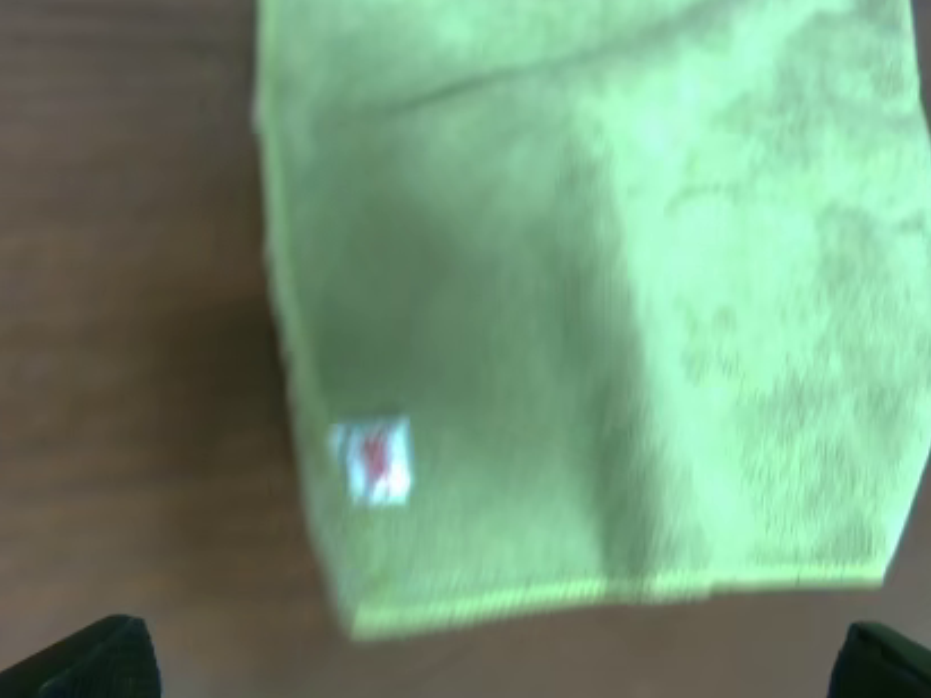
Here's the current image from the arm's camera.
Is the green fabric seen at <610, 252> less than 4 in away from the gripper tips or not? no
